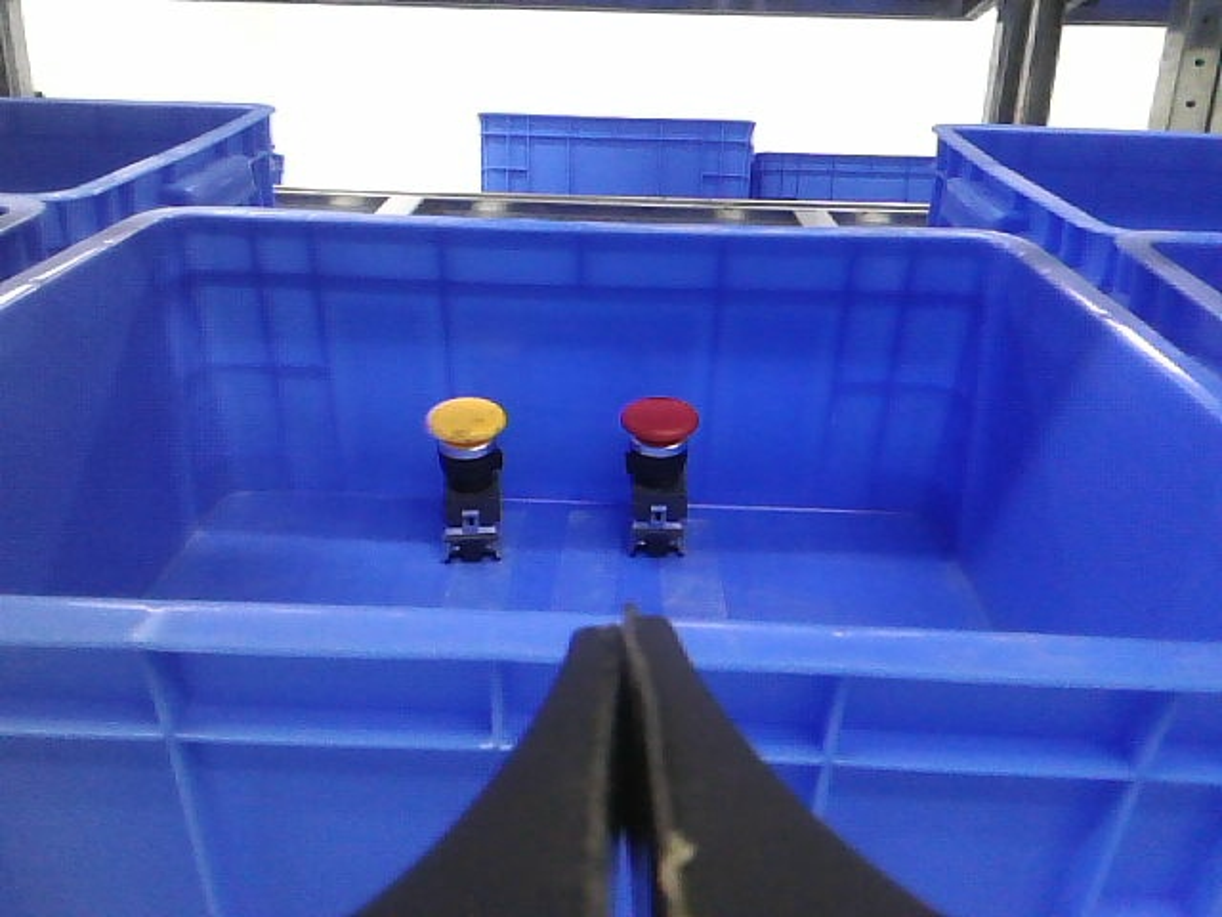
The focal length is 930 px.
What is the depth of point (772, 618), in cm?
41.8
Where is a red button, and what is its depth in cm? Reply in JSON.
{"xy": [659, 423], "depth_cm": 43.2}
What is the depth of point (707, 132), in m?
1.085
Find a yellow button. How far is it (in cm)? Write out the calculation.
Pixel: (468, 419)
Opposite edges: (426, 424), (506, 424)
Span in pixels = 506 - 426 = 80 px
Real span ≈ 3.6 cm
Distance = focal length * real span / span in pixels = 930 * 3.6 / 80 = 41.9 cm
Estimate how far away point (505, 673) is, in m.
0.183
